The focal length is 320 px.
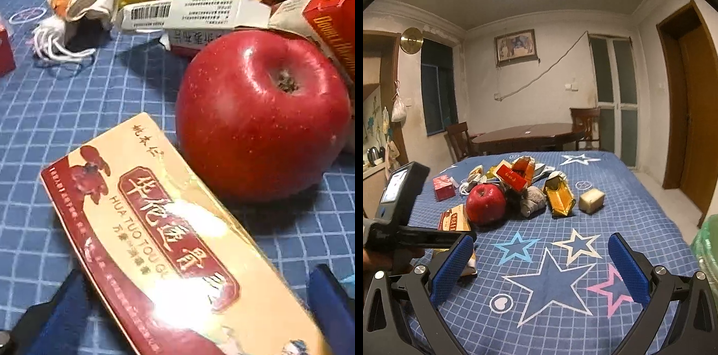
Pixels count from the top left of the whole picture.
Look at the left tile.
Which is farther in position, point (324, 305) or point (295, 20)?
point (295, 20)

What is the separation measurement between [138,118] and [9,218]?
0.073m

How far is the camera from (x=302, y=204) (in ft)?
0.469

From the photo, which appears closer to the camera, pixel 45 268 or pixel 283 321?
pixel 283 321

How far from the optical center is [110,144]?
4.81 inches

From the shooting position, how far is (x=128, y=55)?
217 mm

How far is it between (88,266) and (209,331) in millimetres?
43

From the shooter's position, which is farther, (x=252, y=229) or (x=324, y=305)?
(x=252, y=229)

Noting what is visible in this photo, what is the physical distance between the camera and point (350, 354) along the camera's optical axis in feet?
0.224

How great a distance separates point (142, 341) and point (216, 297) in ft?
0.085

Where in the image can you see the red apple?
(262,117)

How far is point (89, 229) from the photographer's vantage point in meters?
0.103

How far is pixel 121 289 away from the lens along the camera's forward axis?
92 mm

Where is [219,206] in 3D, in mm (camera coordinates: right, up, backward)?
(14, -10, -106)

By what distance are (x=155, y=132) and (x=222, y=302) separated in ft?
0.227

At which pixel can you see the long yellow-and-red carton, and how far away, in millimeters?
[198,295], 90 millimeters

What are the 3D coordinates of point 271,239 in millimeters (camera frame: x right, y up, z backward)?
(40, -27, -130)

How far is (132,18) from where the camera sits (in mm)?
183

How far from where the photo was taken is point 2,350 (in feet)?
0.210
